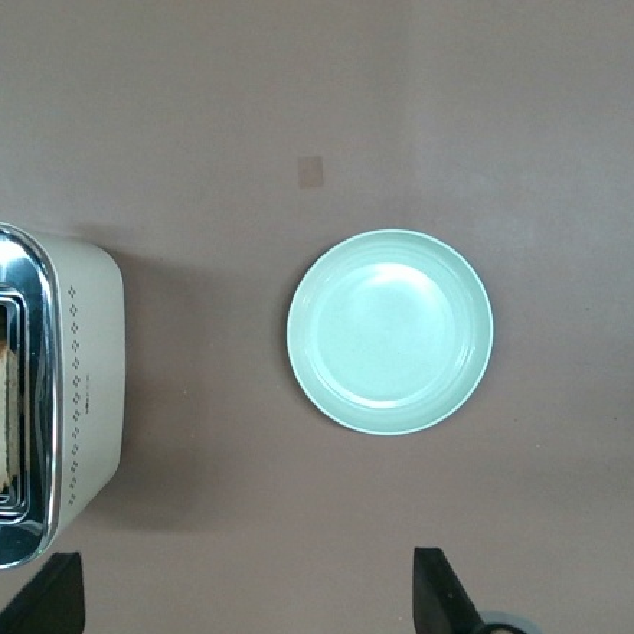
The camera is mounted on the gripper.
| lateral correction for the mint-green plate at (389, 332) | 4 in to the right. |
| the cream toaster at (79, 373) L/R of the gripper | Left. |
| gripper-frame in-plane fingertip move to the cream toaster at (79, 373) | 6 in to the left, 1 in up. |
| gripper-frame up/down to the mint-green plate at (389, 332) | 2 in up. |
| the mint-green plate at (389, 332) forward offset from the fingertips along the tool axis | 15 in. |
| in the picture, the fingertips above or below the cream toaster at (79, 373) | Below. |
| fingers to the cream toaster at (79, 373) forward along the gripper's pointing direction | 10 in. |
